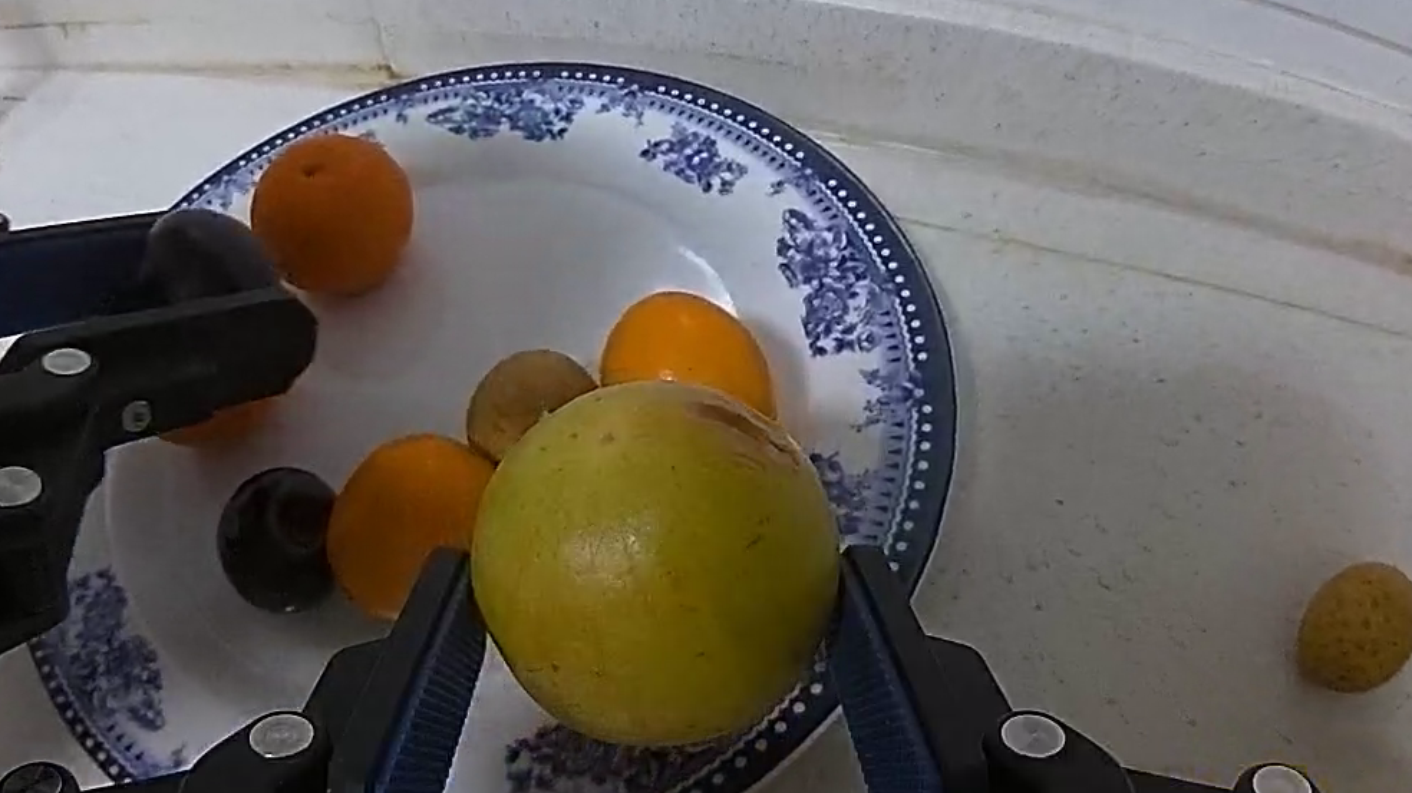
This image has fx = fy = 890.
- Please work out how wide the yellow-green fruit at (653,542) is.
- 4.5 cm.
